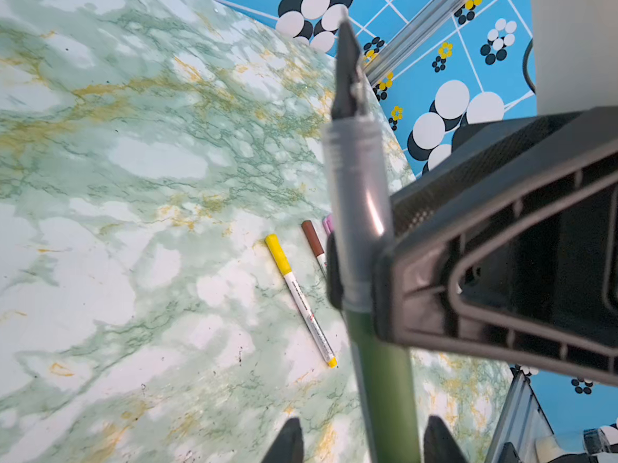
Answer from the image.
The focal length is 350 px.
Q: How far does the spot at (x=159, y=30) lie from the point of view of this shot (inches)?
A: 16.2 inches
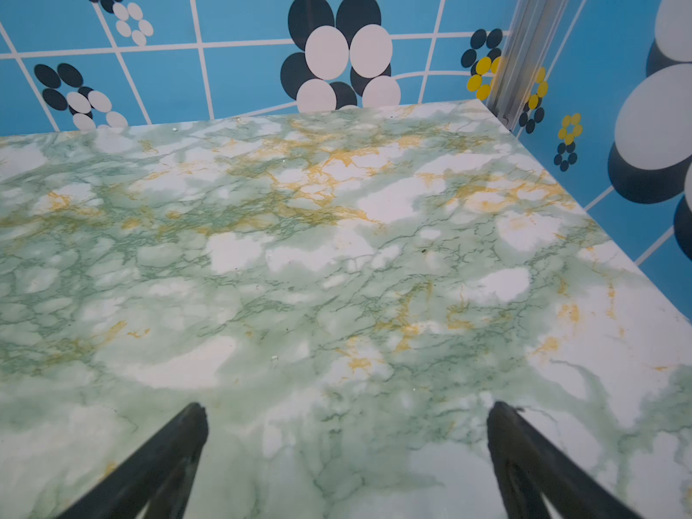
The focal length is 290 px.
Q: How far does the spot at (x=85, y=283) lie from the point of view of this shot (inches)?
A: 8.5 inches
